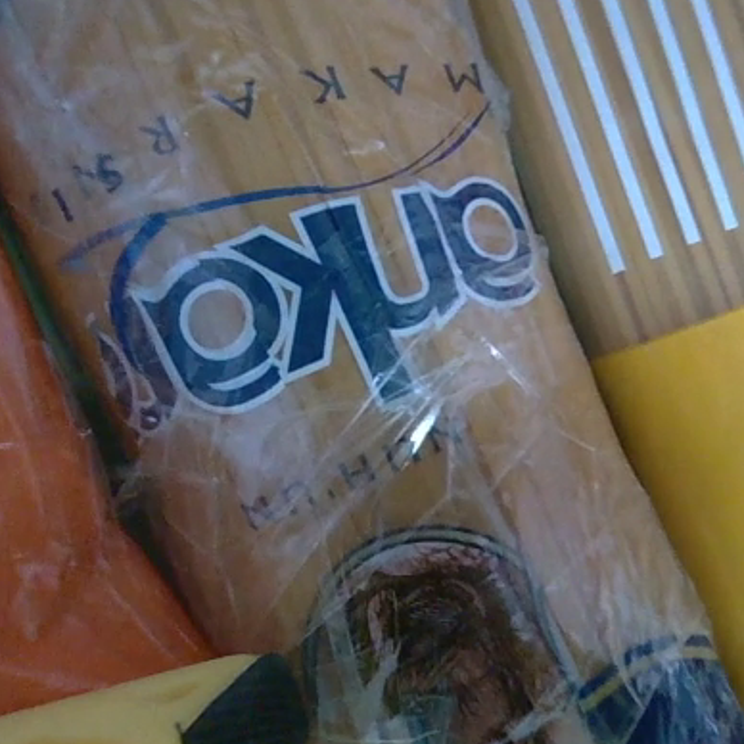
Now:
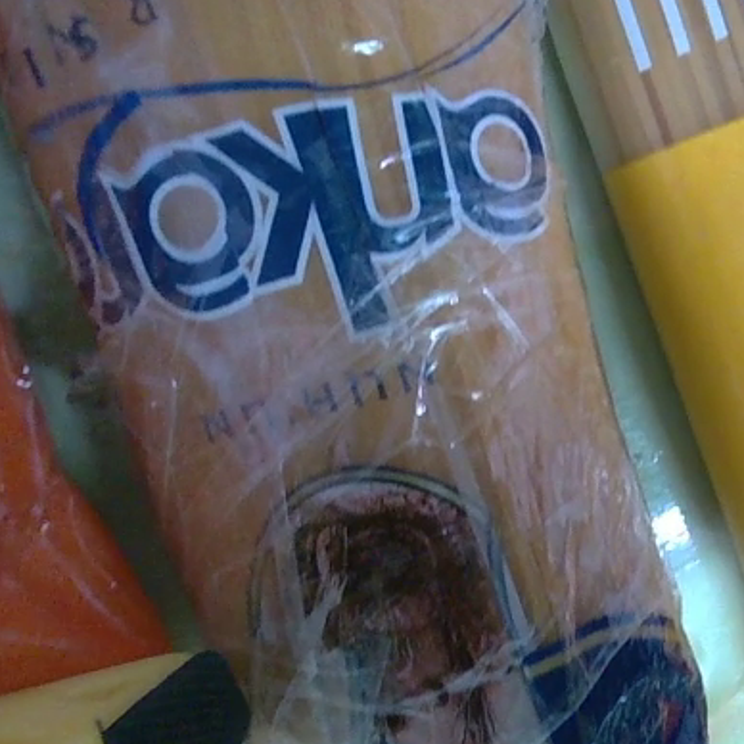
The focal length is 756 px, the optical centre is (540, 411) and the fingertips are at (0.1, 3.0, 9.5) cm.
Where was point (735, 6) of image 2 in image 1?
[708, 212]
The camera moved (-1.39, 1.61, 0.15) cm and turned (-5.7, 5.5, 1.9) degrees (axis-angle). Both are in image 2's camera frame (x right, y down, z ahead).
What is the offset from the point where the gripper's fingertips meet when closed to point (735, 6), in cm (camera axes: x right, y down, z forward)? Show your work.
In image 1: (708, 212)
Lens distortion: small
With the camera's turn undone = (708, 212) rotated by (5.7, -5.5, -1.9) degrees = (629, 129)
Disparity in y = 129 - 6 = 123 px
Pixels from centre = 129 - 411 = -282 px
Depth = (focal length * move down - pixels from centre * move ahead) / disparity = (756 * 1.61 - (-282) * 0.15) / 123 = (1217.16 - (-42.3)) / 123 = 1259.46 / 123 = 10.2 cm
Right of the camera = (x - centre x) * depth / focal length = (735 - 540) * 10.2 / 756 = 2.6 cm
Down from the camera = (y - centre y) * depth / focal length = (6 - 411) * 10.2 / 756 = -5.5 cm
Offset = (right, down, depth) - fingertips = (2.6, -5.5, 10.2) - (0.1, 3.0, 9.5) = (2.5, -8.5, 0.7) cm
Would the fingertips close on that exact spot? no
